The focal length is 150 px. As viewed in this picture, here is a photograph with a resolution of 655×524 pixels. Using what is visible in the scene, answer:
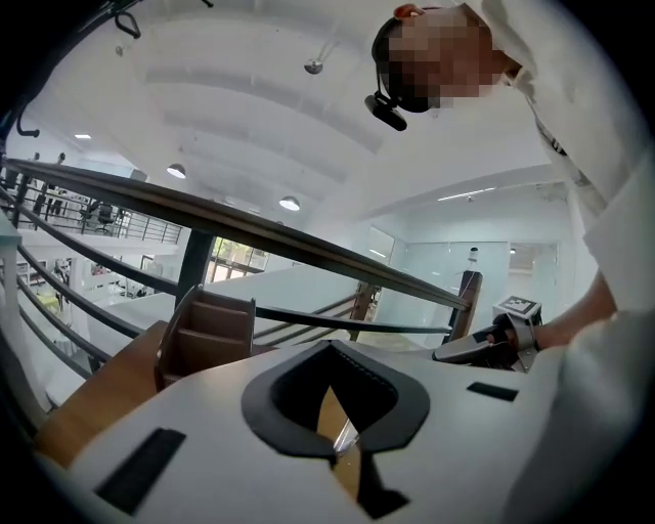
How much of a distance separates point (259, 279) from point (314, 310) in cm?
87.6

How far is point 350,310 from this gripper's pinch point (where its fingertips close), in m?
2.425

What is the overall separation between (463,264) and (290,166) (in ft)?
15.931

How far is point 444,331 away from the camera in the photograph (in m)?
0.848

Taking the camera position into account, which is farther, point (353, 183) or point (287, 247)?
point (353, 183)

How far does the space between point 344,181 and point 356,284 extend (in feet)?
10.316

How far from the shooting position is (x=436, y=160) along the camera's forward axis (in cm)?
147.3

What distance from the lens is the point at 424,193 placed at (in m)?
1.634

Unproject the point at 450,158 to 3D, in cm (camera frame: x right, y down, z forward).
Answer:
(139.9, -121.1, 128.6)

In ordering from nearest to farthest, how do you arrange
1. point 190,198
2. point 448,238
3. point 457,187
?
point 190,198 → point 457,187 → point 448,238

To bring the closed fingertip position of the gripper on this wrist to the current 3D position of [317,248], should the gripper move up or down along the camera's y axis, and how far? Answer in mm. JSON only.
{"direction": "up", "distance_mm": 97}

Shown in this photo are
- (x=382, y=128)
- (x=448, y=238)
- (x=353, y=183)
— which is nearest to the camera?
(x=382, y=128)

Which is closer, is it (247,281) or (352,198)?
(247,281)

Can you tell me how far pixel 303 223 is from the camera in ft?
20.976

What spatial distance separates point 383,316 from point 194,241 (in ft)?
14.842

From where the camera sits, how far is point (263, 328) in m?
1.888

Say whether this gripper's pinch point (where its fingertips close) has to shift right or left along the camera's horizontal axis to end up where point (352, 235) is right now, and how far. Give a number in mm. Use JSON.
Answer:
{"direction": "right", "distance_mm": 533}

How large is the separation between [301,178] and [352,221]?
2295mm

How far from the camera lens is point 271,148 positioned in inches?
129.27

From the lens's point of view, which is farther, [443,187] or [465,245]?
[465,245]

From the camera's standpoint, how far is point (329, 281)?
2.192m

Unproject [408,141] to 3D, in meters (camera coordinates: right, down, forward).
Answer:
(1.329, -2.018, 1.990)

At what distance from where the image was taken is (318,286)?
214.0cm

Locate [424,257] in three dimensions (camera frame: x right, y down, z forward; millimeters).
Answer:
(2374, -167, 3476)

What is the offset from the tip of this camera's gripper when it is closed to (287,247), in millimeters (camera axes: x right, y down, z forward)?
(-114, -98, 284)

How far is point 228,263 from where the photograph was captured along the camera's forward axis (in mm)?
6427

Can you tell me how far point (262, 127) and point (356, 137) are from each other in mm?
2104
